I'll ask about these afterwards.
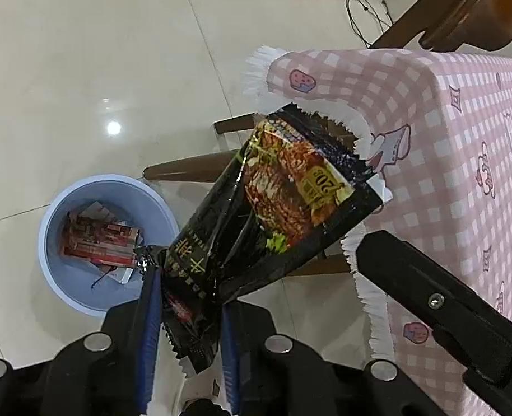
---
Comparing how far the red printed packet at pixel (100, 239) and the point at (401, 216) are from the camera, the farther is the red printed packet at pixel (100, 239).
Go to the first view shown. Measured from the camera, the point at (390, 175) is 28.1cm away.
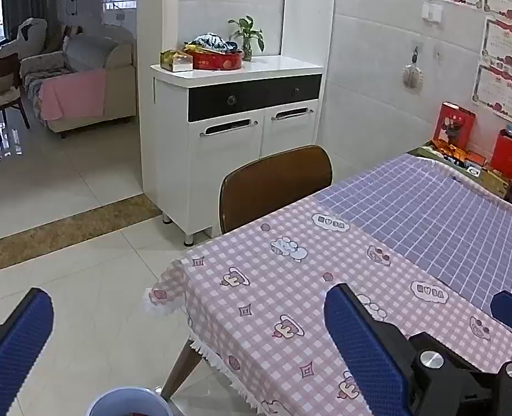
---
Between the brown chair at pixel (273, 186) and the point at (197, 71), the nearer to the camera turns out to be the brown chair at pixel (273, 186).
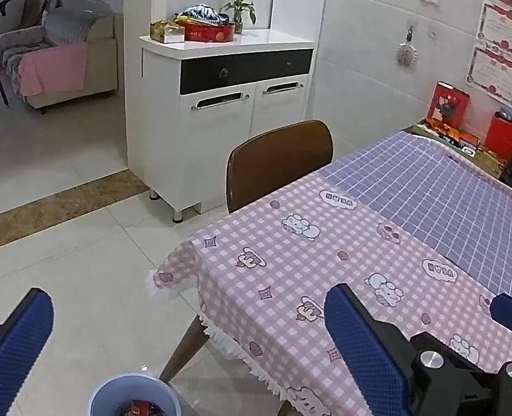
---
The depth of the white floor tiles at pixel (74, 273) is 133.3cm.
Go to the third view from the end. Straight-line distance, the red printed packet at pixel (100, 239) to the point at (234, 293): 69.8cm.
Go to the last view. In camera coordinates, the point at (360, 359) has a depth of 9.5cm.
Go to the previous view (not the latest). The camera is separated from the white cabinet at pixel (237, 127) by 157.4cm.
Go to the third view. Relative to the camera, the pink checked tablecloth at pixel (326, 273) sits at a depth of 62.6cm.
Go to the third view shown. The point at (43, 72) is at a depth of 221.9cm.
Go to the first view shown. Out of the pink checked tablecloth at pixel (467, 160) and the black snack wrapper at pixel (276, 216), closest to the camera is the black snack wrapper.
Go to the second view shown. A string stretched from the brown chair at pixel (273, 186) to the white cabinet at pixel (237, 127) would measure 74.6cm.
